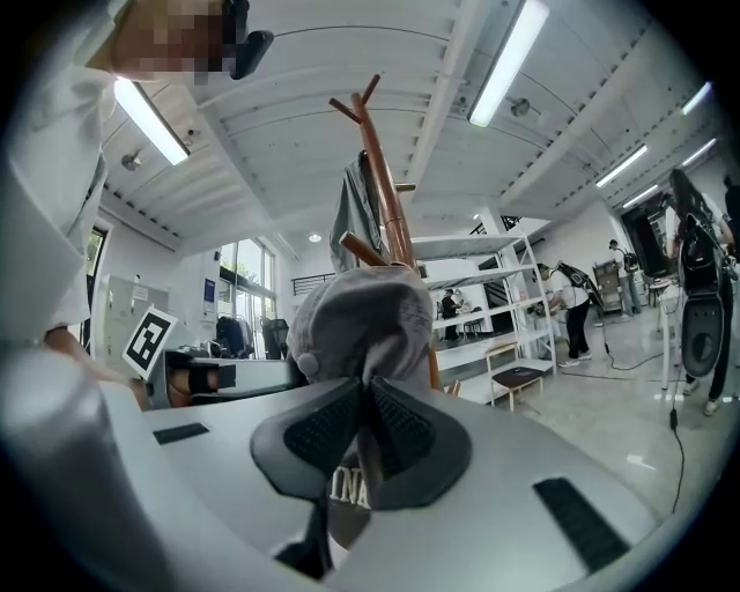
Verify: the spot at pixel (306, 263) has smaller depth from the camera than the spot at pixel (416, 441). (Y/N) N.
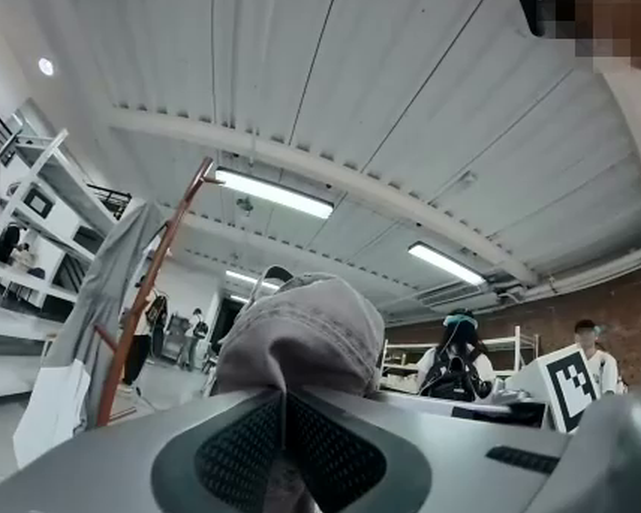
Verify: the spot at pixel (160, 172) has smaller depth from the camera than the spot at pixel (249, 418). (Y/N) N.
